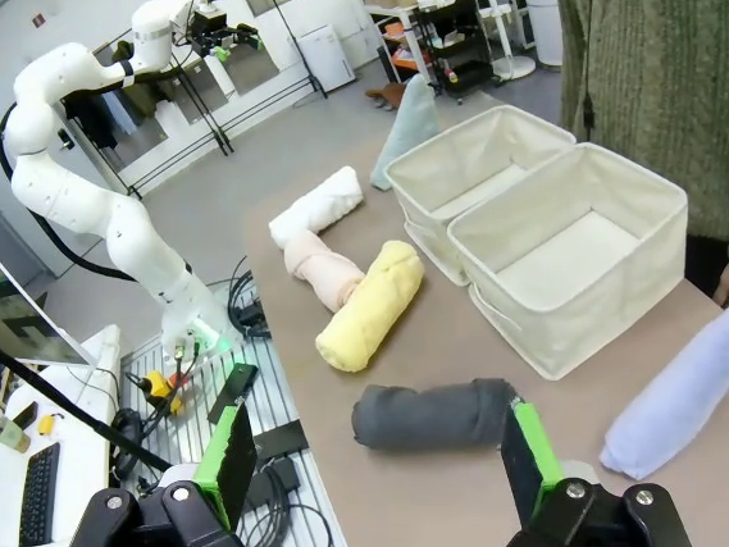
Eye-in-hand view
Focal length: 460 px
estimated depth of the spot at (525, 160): 85 centimetres
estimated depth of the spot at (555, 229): 72 centimetres
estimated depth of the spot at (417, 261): 73 centimetres
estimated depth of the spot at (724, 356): 35 centimetres
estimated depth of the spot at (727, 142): 48 centimetres
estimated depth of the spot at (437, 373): 64 centimetres
